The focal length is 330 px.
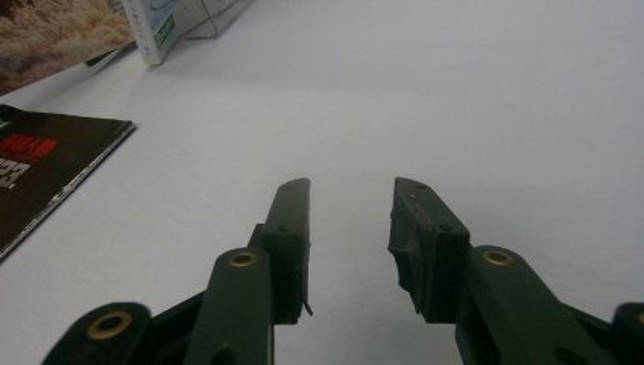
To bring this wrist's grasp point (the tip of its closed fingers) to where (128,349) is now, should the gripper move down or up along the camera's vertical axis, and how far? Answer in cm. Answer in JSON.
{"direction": "down", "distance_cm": 1.7}

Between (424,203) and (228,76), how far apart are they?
0.784ft

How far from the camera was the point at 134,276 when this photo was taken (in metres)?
0.165

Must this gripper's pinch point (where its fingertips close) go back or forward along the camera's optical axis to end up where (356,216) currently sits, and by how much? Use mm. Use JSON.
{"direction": "forward", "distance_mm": 46}

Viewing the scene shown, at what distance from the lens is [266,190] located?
0.599 ft

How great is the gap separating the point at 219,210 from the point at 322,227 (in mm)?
61

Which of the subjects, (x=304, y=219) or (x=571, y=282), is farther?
(x=571, y=282)

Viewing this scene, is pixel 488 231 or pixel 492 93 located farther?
pixel 492 93

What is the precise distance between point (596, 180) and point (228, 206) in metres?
0.176

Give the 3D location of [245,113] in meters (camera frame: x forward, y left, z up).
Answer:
(0.237, 0.054, 0.051)

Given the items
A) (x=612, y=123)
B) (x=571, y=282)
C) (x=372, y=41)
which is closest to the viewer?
(x=571, y=282)

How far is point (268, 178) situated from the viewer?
0.189 meters

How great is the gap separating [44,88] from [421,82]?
0.393 metres

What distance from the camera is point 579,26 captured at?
214 millimetres

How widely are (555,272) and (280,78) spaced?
0.704 feet

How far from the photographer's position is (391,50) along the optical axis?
9.69 inches

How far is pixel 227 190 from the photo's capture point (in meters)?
0.189

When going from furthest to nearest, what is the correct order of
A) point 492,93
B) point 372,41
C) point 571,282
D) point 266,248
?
point 372,41, point 492,93, point 571,282, point 266,248

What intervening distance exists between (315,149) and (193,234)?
3.24 inches

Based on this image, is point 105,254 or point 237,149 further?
point 237,149

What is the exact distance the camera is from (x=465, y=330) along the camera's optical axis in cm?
7.0

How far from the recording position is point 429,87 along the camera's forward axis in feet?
0.687

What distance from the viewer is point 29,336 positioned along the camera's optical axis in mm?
156

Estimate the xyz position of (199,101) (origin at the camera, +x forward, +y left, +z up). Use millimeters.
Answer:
(263, 97, 66)

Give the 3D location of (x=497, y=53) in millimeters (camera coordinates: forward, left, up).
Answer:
(215, -116, 85)

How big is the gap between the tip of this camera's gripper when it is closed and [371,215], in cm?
4.8

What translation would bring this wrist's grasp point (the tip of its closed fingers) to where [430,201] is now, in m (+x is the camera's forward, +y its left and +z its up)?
(-0.026, -0.020, 0.004)
